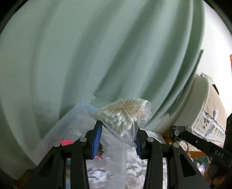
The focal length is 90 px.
The spot at (123, 134) vs the translucent container at (63, 128), which is nearer the lens? The spot at (123, 134)
The spot at (70, 152) vs the spot at (163, 129), which is nearer the lens? The spot at (70, 152)
The spot at (81, 71) vs the spot at (44, 71), which is nearer the lens? The spot at (44, 71)
The spot at (76, 134) vs the spot at (69, 32), which is nearer the lens? The spot at (69, 32)
